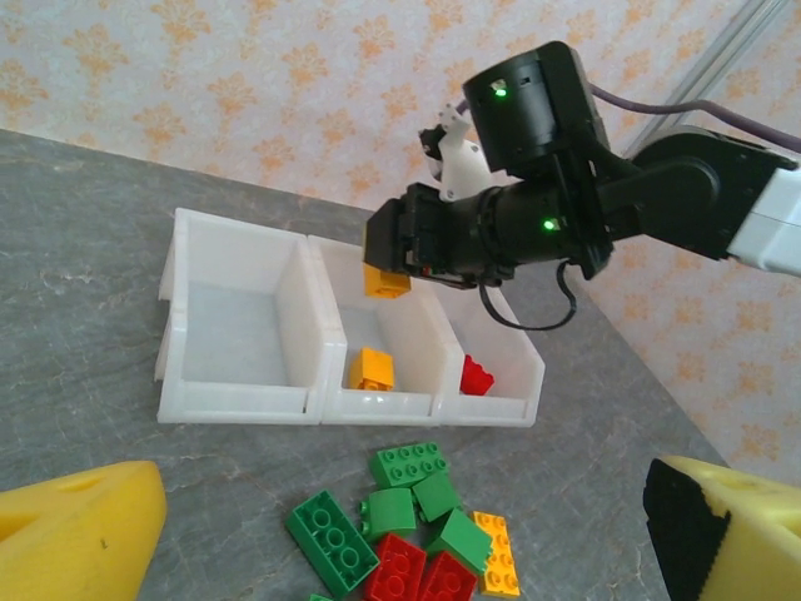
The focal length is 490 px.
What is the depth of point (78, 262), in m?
0.431
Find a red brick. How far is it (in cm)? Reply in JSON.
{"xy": [476, 373], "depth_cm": 54.1}
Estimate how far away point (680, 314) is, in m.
0.838
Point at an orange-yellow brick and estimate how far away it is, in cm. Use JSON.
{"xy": [386, 281], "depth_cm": 41.7}
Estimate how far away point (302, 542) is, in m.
0.337
